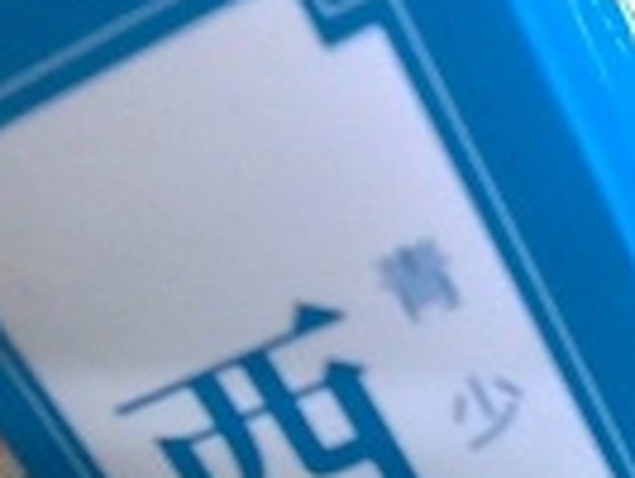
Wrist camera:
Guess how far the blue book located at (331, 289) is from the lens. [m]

0.057m.

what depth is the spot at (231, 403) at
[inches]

2.4in.

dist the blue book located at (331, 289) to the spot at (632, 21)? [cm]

10.7cm.

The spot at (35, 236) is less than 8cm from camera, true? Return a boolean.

True

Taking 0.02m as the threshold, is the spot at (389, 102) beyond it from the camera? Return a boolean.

True

